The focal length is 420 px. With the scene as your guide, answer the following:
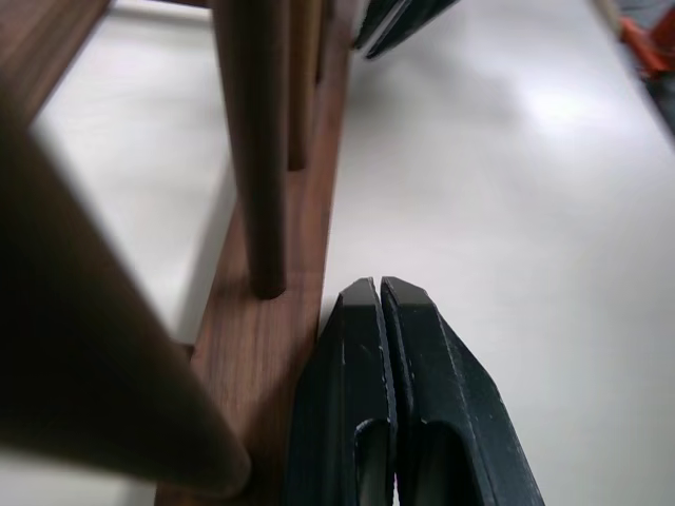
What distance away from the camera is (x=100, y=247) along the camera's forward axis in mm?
107

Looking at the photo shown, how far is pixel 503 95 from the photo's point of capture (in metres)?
0.17

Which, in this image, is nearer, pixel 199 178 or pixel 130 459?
pixel 130 459

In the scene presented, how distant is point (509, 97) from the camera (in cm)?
17.2

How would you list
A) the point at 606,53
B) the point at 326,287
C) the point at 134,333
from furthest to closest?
the point at 606,53, the point at 326,287, the point at 134,333

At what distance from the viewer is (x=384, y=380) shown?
63 mm

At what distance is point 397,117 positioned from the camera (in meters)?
0.15

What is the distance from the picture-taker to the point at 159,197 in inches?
4.83

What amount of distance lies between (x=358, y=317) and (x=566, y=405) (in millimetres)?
63

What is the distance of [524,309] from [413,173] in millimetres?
56

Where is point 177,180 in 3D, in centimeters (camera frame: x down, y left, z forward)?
(-2.3, 4.9, 12.7)

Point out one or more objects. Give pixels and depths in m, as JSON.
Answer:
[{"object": "wooden dish rack", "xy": [275, 316], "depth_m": 0.089}]

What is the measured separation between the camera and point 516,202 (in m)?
0.14

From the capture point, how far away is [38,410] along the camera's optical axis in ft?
0.22

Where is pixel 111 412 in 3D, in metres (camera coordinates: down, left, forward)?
(0.026, 0.038, 0.069)

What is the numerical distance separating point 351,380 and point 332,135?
0.09 m

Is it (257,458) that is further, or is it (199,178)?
(199,178)
